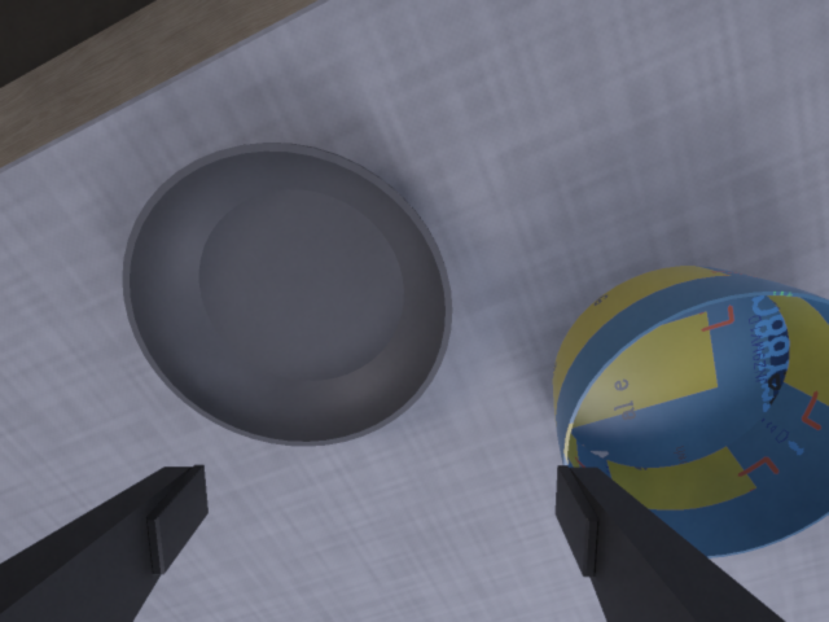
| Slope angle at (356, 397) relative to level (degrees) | 42° |
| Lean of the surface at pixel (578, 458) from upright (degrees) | 10° |
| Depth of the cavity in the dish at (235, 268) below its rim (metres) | 0.023 m |
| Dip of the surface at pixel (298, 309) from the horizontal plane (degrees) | 0° |
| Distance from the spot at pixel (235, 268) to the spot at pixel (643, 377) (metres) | 0.184 m |
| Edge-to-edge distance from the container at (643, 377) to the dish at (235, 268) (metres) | 0.048 m |
